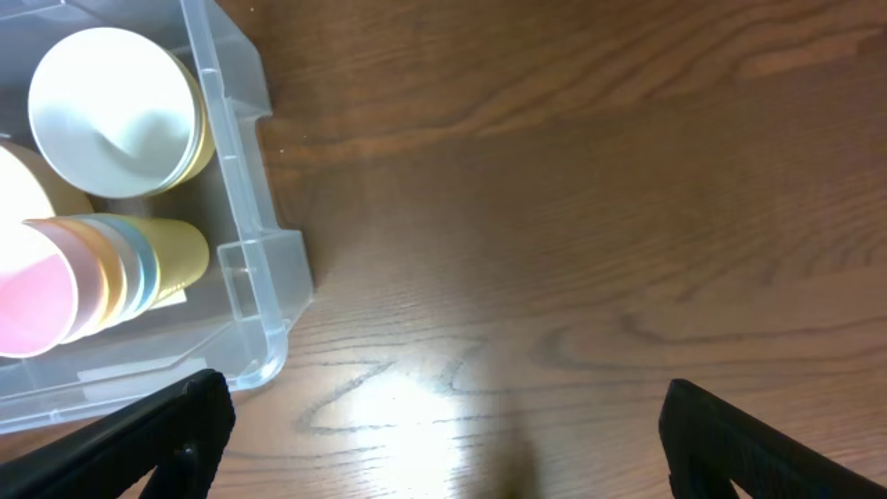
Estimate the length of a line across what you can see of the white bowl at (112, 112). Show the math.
Real size ~ 11.5 cm
Edge pixels: (95, 28), (137, 195)
Apparent size = sqrt((137 - 95)**2 + (195 - 28)**2) = 172 px
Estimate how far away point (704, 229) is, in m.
0.39
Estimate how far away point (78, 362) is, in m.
0.42
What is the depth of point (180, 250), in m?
0.35
